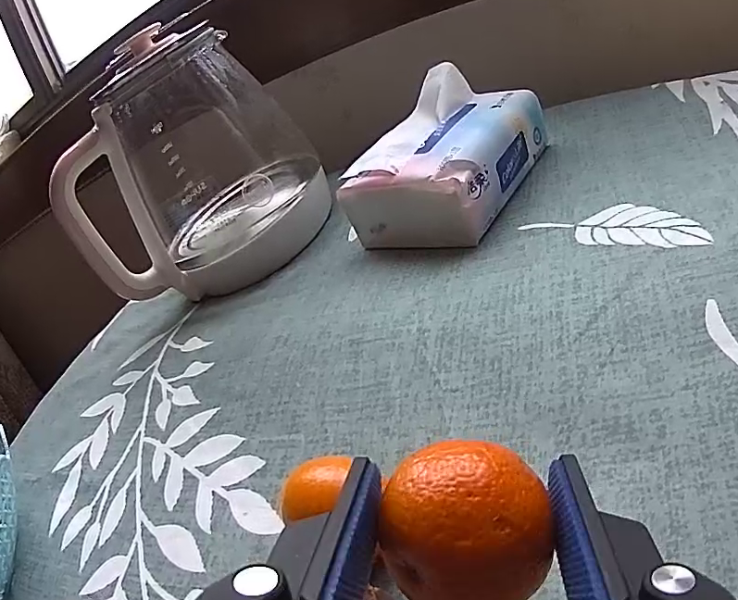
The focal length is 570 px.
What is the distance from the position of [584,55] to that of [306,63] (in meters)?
0.28

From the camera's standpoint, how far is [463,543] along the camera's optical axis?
0.10 meters

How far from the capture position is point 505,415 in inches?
8.19

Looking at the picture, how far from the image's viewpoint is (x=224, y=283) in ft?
1.40

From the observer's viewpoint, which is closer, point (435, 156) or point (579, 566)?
point (579, 566)

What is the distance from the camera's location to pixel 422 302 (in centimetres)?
28.8

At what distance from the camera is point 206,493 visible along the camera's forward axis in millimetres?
250

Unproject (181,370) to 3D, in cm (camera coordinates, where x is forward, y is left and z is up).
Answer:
(35.4, 12.2, -4.4)

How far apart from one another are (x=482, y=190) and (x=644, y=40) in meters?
0.27

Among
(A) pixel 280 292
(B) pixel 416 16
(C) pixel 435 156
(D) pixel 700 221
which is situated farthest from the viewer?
(B) pixel 416 16

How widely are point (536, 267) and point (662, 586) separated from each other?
0.21 metres

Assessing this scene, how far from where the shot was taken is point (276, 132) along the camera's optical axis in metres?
0.42

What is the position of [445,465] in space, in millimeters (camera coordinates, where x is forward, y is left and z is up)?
(107, -14, -32)

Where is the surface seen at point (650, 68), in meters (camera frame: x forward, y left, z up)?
(0.441, -0.246, 0.216)

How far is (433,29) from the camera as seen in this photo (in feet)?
1.62

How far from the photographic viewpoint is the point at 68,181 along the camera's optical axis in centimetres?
36.1

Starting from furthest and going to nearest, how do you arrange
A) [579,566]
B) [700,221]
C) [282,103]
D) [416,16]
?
[282,103], [416,16], [700,221], [579,566]

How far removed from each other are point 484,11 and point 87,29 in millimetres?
661

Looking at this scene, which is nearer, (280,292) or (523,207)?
(523,207)

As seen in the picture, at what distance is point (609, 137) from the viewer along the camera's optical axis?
0.35 metres

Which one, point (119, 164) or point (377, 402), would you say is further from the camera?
point (119, 164)

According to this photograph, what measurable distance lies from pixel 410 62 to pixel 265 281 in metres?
0.26

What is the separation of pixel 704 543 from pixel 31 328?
1083 mm
